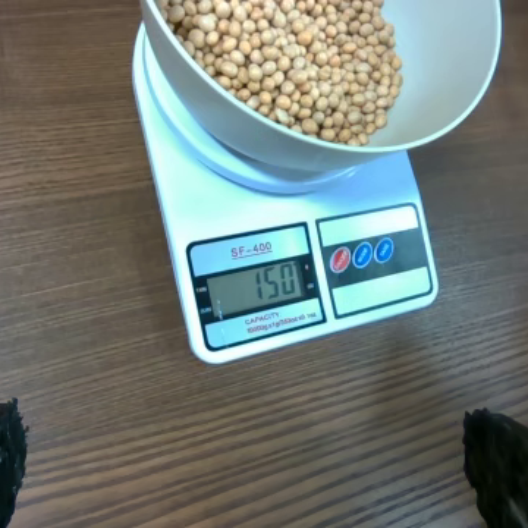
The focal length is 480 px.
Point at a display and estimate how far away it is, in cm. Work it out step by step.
Location: (253, 288)
Endpoints: (211, 299), (301, 277)
Span in pixels = √((301 - 211)² + (299 - 277)²) = 93 px
Real span ≈ 5.0 cm
Depth = focal length · real span / span in pixels = 480 · 5.0 / 93 = 25.8 cm
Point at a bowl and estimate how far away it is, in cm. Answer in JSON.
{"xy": [449, 30], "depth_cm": 23.6}
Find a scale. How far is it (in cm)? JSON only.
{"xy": [302, 257], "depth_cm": 25.7}
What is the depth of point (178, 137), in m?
0.24
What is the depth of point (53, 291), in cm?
23.6
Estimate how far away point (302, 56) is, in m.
0.24
